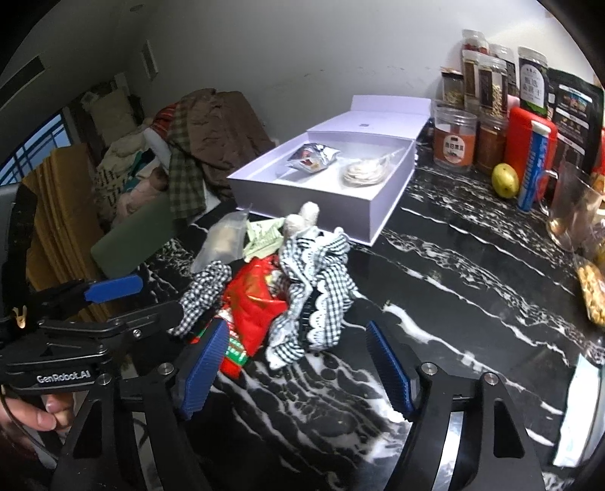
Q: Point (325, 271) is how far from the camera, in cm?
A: 16.5 cm
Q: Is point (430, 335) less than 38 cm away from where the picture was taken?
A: yes
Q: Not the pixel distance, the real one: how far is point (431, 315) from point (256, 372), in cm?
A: 15.5 cm
